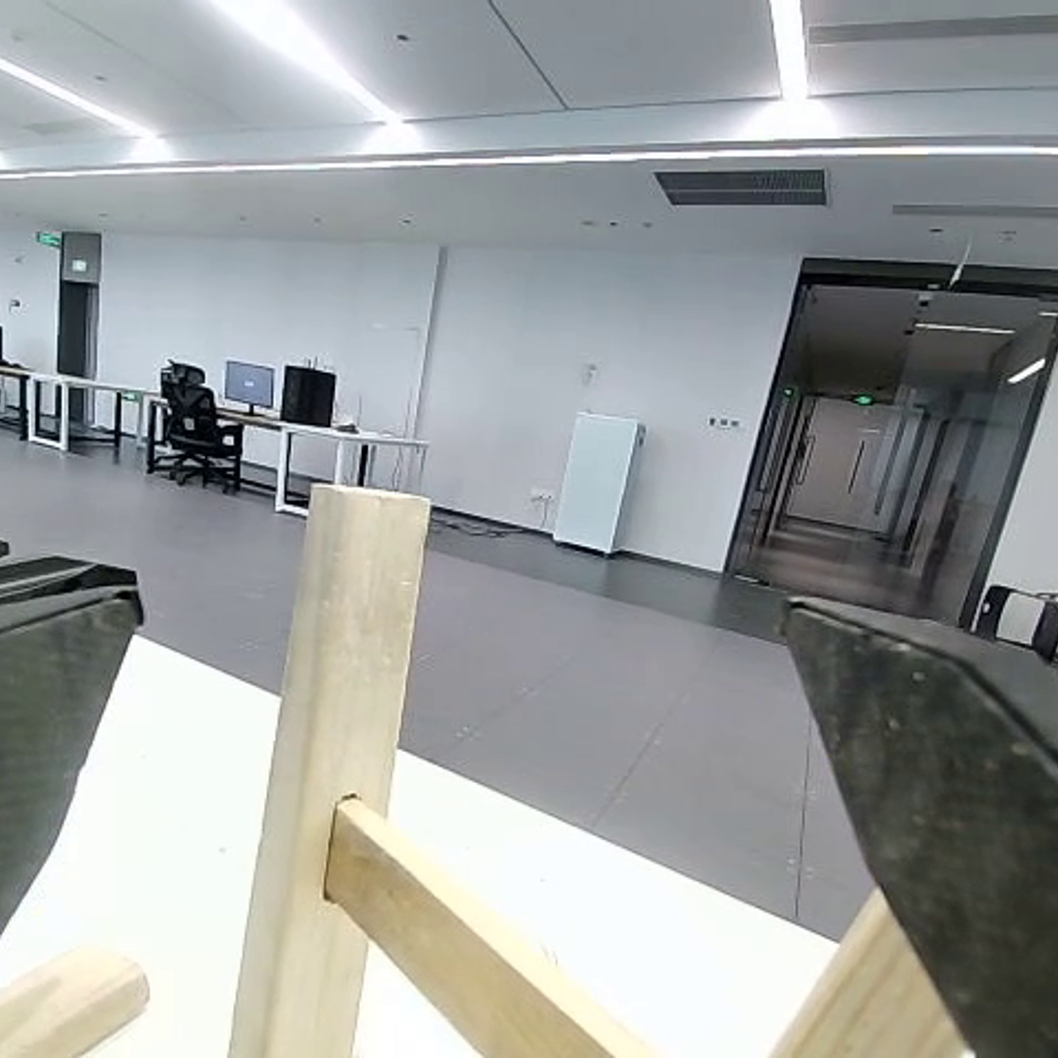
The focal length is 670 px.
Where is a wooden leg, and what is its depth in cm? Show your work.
Pixel: (360, 583)
Opposite edges: (272, 769), (390, 786)
Apparent span = sqrt((390 - 272)^2 + (786 - 769)^2) = 119 px
Actual span: about 3.6 cm
Depth = focal length * actual span / apparent span = 670 * 3.6 / 119 = 20.3 cm
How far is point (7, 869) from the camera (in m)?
0.069
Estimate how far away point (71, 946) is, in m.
0.292
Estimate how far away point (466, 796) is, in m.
0.461
